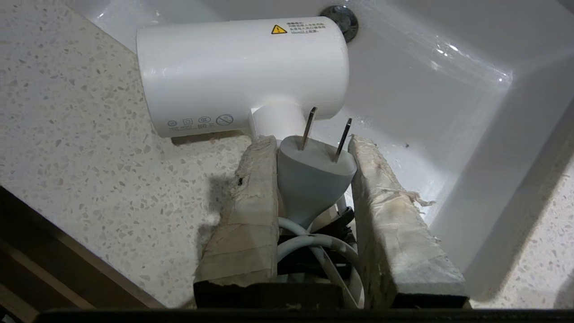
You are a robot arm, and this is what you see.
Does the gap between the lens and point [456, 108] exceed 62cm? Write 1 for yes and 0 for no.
0
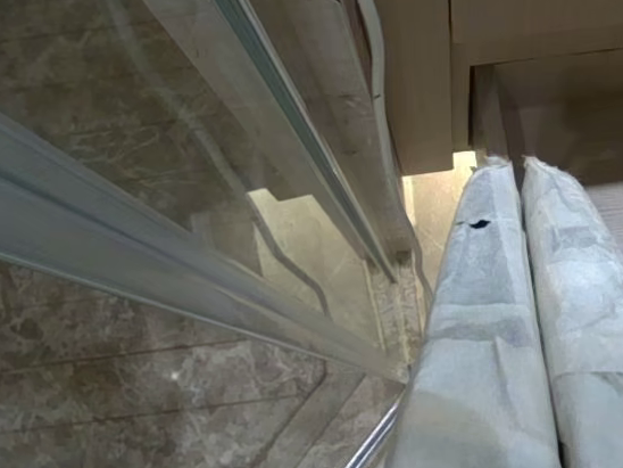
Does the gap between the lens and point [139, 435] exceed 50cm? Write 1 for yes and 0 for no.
1
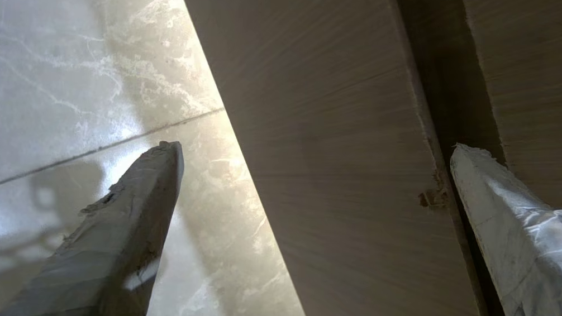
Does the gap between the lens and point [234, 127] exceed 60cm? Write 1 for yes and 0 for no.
0
